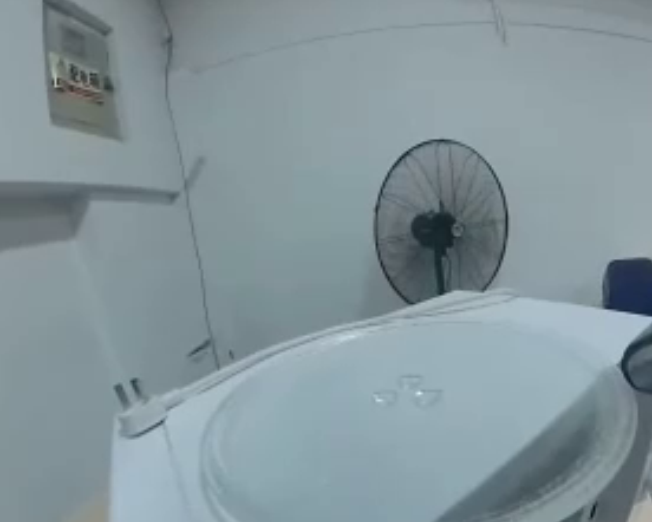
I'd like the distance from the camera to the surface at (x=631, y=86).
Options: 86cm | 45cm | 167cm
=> 167cm
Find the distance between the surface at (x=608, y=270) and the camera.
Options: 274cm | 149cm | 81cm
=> 149cm
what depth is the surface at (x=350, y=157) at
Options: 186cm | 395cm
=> 186cm
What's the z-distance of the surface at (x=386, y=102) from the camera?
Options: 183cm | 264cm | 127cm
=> 183cm
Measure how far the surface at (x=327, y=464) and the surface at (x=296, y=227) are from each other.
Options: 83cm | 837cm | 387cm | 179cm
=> 179cm
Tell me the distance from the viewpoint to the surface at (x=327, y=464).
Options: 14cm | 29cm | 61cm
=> 14cm
